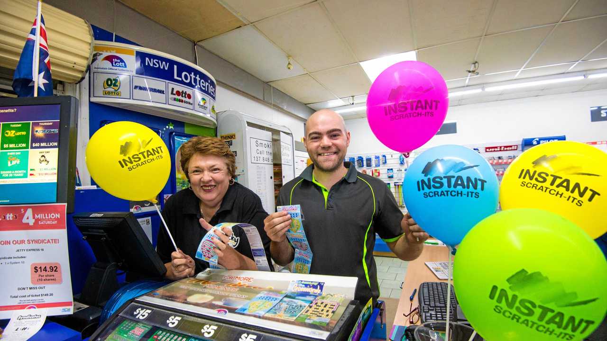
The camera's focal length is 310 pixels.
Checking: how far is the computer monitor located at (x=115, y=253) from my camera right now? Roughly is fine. 100 centimetres
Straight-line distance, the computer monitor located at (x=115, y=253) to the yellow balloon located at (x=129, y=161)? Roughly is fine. 31 centimetres
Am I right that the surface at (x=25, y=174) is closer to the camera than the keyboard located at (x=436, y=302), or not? Yes
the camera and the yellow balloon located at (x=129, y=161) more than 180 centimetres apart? No
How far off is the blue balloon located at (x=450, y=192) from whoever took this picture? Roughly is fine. 74 centimetres
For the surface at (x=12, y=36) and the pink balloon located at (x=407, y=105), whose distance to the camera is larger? The surface at (x=12, y=36)
